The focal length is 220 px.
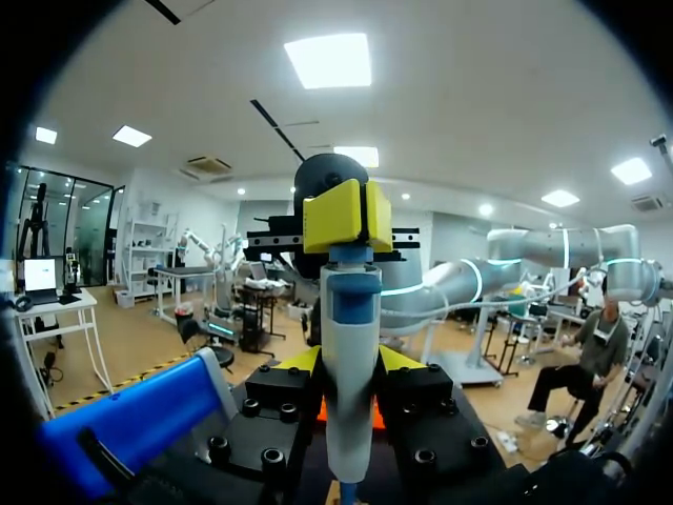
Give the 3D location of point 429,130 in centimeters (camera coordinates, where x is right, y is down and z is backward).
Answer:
(91.2, -147.3, -204.7)

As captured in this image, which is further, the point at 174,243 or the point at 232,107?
the point at 174,243

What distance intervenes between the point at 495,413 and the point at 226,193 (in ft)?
20.916

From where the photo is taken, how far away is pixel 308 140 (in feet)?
8.470

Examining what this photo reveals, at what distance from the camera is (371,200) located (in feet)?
0.270

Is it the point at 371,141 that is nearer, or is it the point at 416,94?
the point at 416,94

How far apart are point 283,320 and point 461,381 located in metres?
2.904

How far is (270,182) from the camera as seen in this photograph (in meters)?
4.044

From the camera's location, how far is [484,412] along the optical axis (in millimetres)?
1312

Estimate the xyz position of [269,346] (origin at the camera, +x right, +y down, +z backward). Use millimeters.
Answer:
(-944, 1013, -2474)

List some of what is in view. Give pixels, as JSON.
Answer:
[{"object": "white-and-blue plastic pipette", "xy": [348, 357]}]

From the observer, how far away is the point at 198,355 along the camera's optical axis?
0.671 feet

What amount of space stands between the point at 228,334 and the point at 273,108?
2543 millimetres

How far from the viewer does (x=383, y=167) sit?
3306 millimetres

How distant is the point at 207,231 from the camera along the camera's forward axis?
4.805 m

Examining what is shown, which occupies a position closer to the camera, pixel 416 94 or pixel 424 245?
pixel 416 94

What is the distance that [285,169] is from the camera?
12.035 ft

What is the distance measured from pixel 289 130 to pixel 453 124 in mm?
1896
